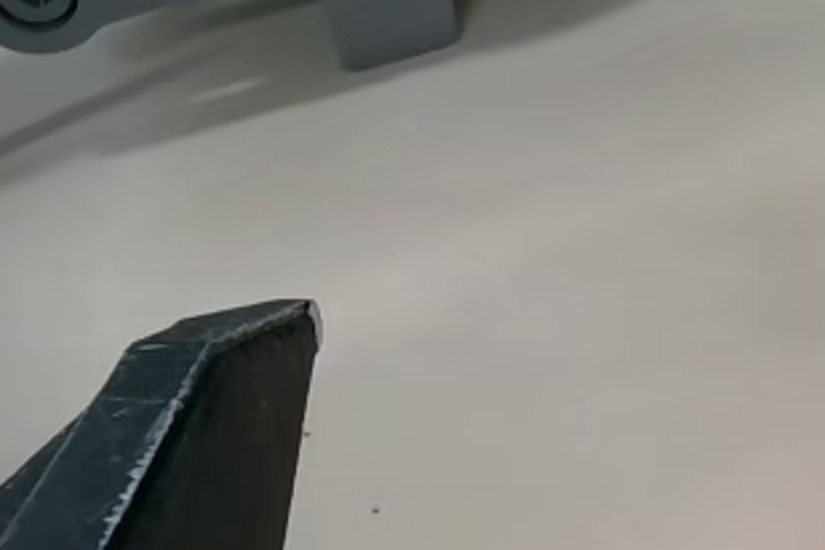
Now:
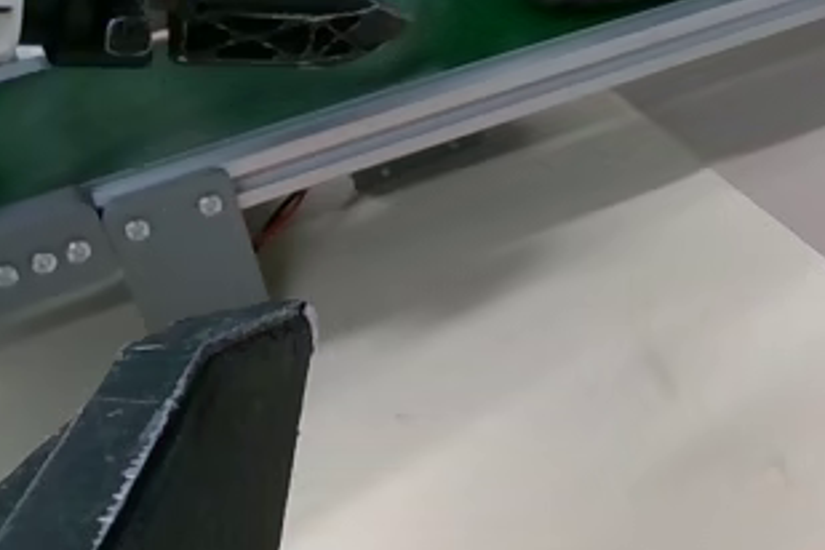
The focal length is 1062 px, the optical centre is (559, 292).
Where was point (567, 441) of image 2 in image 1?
[758, 187]
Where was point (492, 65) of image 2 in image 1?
out of view
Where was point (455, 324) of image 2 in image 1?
[646, 55]
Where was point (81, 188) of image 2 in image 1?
out of view
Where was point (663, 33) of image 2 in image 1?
out of view
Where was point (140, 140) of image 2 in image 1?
out of view
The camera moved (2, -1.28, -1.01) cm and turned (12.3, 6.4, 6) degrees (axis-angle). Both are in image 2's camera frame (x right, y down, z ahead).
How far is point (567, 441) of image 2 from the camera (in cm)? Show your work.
Same point in image 1: (758, 187)
Lens distortion: small
Corrected for the turn = (758, 187) rotated by (-12.3, -6.4, -6) degrees = (637, 402)
Disparity in x = 637 - 567 = 70 px
Pixels from centre = 637 - 559 = 78 px
Depth = (focal length * move right - pixels from centre * move ahead) / disparity = (1062 * 2 - 78 * (-1.01)) / 70 = (2124 - (-78.78)) / 70 = 2202.78 / 70 = 31.5 cm
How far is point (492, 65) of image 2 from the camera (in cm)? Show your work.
Same point in image 1: out of view, so can't triangulate
Estimated depth: about 35.5 cm
